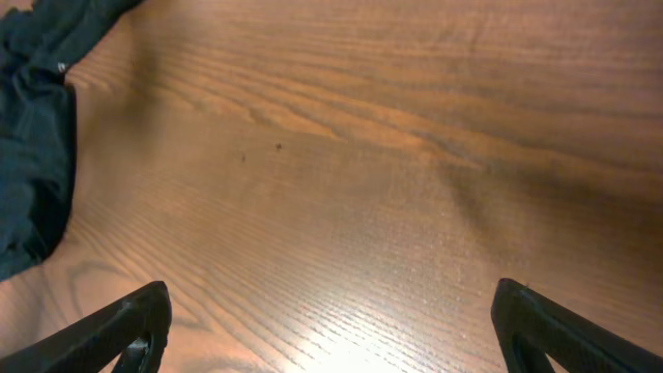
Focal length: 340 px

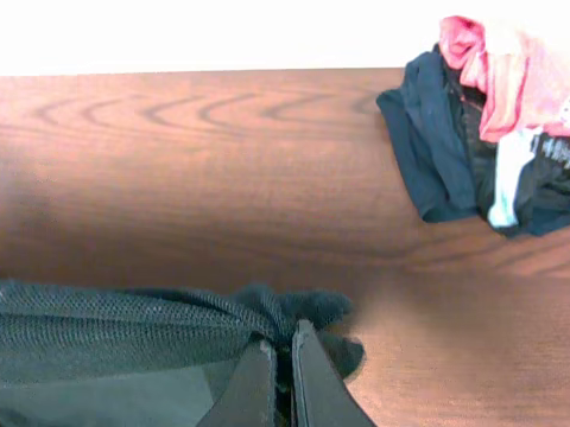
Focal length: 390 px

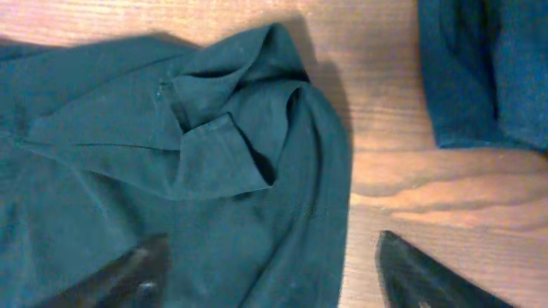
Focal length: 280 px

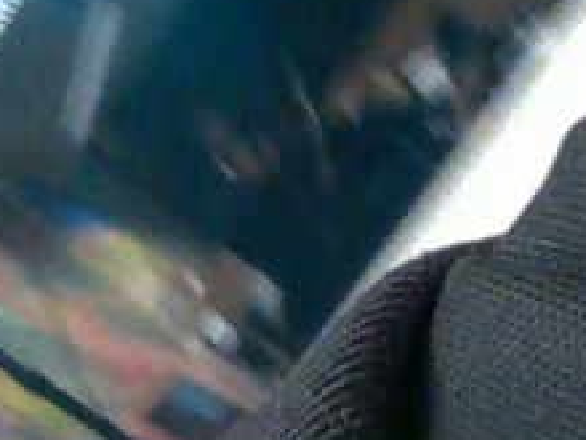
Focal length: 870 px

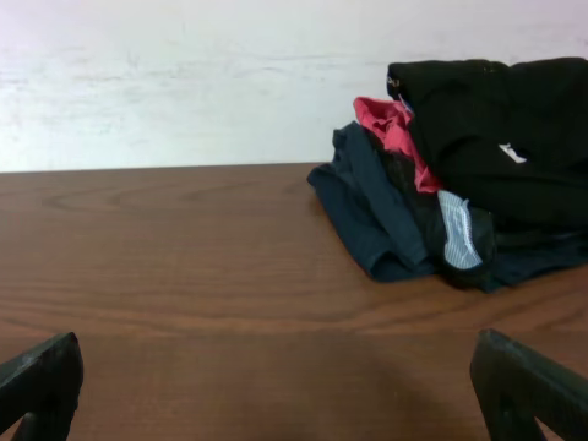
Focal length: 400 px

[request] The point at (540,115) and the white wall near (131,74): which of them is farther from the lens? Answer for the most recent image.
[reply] white wall near (131,74)
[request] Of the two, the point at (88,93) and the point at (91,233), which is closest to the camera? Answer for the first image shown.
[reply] point at (91,233)
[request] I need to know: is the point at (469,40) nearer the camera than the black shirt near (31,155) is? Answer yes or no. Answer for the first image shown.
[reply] yes
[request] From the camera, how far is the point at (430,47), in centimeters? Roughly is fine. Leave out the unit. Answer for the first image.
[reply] 25
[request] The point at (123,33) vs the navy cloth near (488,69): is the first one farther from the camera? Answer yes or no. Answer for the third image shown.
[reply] yes
